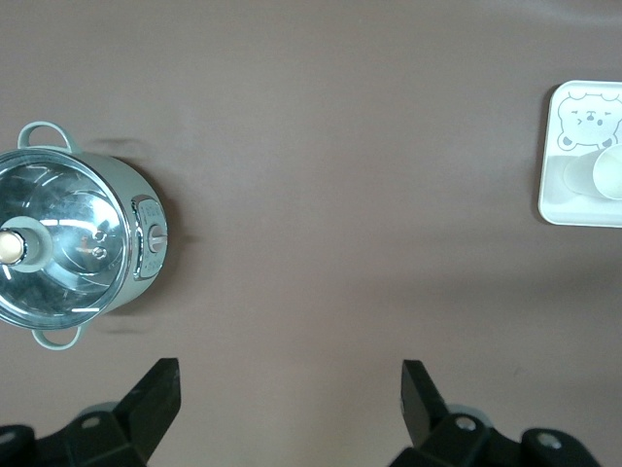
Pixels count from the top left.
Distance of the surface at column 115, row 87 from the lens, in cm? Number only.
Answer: 59.6
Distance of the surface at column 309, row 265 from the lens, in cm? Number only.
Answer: 62.3
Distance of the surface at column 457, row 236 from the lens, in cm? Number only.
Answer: 61.2
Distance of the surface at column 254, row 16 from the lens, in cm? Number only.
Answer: 58.0
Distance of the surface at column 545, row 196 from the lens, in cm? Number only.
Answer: 59.6
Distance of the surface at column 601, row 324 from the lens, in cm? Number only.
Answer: 62.2
